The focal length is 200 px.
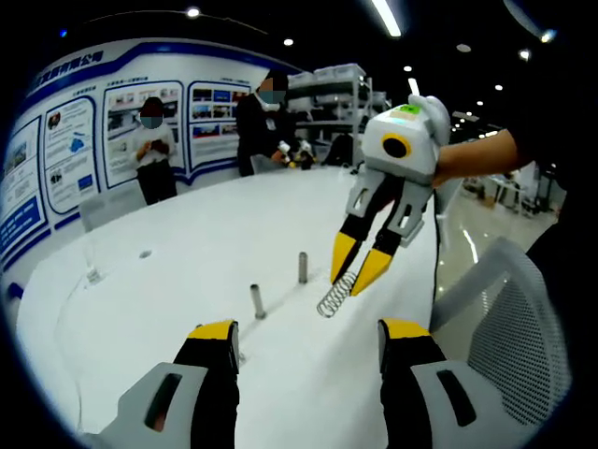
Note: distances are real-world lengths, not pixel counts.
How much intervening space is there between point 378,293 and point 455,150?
0.830ft

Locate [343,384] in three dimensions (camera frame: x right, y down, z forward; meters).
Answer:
(0.043, 0.173, 0.168)

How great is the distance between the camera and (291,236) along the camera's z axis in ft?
1.624

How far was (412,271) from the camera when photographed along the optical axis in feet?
1.151

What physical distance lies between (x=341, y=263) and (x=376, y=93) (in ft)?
10.967

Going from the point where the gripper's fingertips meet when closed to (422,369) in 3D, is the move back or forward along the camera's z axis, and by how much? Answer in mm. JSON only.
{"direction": "back", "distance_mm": 64}

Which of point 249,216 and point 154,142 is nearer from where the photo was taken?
point 249,216

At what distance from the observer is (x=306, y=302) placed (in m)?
0.293

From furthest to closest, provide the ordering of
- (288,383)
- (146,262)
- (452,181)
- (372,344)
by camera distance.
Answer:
(452,181), (146,262), (372,344), (288,383)

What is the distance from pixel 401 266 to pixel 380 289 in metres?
0.093

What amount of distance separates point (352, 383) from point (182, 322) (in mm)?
251

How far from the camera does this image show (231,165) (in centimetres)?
239.0

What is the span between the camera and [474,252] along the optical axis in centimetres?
157.0

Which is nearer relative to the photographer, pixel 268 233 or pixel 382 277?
pixel 382 277

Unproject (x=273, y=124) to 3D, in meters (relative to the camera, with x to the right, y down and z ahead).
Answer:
(-0.242, -0.804, 1.368)

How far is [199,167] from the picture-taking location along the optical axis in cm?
202.9

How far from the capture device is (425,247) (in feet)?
1.428

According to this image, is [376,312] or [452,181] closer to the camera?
[376,312]

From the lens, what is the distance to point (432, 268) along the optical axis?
352 mm

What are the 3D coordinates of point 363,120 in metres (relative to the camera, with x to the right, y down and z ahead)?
(0.744, -1.389, 2.179)

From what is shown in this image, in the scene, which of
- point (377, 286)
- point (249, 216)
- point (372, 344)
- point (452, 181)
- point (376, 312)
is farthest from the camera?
point (452, 181)

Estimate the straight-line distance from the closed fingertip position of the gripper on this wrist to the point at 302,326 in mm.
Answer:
154

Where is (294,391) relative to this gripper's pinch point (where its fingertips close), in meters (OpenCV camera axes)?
(-0.014, 0.118, 0.047)

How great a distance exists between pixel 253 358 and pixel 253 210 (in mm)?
531

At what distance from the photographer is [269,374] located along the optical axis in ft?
0.595

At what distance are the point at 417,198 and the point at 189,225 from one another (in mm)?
615

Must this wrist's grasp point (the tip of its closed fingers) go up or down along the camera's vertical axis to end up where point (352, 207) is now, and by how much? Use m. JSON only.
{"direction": "up", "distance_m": 0.080}
